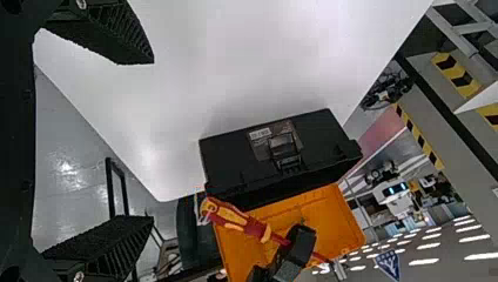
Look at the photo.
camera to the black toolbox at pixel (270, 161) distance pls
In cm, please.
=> ~53.5 cm
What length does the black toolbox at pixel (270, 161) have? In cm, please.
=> ~33.5 cm
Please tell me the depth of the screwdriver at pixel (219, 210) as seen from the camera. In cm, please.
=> ~33.1 cm
